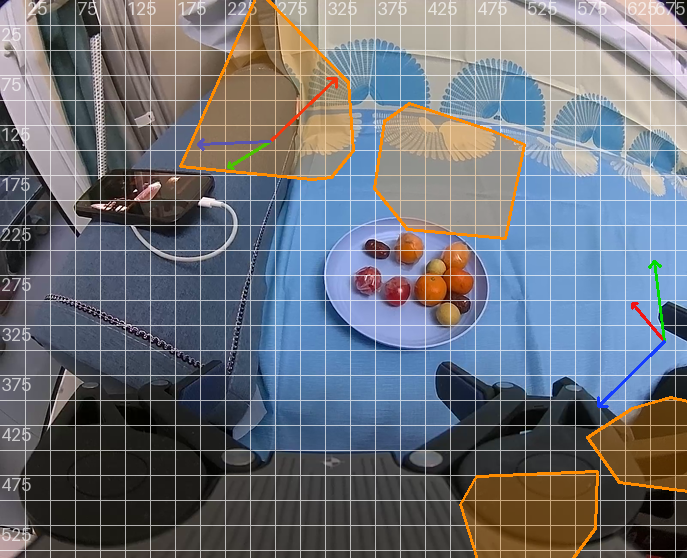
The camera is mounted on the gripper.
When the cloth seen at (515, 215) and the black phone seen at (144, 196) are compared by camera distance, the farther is the cloth.
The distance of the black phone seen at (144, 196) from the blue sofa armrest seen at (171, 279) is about ninety-nine millimetres.
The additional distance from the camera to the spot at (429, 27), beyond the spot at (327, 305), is one hundred ten millimetres.
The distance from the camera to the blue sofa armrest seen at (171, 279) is two hundred forty-five millimetres.
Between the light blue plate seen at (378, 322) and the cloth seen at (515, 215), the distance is three hundred fourteen millimetres.
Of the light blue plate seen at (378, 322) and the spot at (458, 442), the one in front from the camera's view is the spot at (458, 442).
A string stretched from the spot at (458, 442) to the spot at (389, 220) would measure three hundred ninety-one millimetres.
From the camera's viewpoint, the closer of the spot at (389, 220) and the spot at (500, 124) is the spot at (389, 220).
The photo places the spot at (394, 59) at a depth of five hundred forty-four millimetres.
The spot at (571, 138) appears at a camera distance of five hundred ninety-two millimetres.
